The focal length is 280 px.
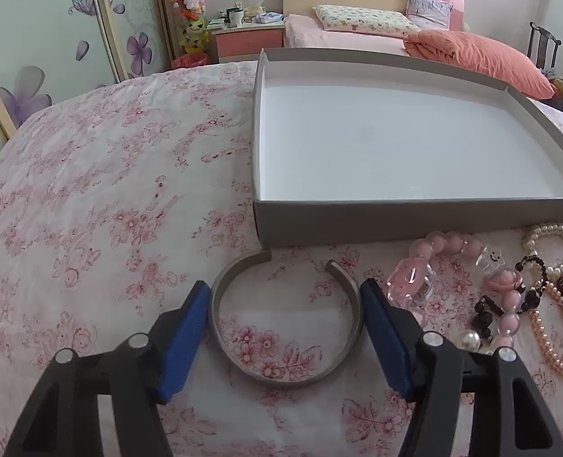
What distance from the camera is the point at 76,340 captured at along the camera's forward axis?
10.8 cm

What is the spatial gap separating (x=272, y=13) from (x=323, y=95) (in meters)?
1.884

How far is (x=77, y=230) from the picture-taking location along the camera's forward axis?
0.151 m

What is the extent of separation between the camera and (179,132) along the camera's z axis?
8.17 inches

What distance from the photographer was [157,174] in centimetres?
17.8

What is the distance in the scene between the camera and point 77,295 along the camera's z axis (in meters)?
0.123

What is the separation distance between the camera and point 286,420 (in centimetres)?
9.3

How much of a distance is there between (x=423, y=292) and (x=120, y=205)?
0.188 metres

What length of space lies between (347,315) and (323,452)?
0.064 m

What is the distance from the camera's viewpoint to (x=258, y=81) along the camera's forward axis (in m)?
0.203

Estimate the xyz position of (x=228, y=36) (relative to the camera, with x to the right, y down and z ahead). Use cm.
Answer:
(-35.6, -124.5, 145.9)

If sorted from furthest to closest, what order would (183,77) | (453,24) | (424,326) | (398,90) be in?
(453,24) > (183,77) > (398,90) > (424,326)

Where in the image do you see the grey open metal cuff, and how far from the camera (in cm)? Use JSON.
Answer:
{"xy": [288, 330], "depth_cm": 11.6}

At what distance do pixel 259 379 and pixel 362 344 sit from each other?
0.154 ft

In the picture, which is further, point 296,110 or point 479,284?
point 296,110

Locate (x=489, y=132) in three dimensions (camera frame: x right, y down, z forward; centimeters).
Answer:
(21.1, -9.6, 20.9)

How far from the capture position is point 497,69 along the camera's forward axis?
76.2 centimetres

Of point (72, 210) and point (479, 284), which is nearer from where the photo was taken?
point (479, 284)
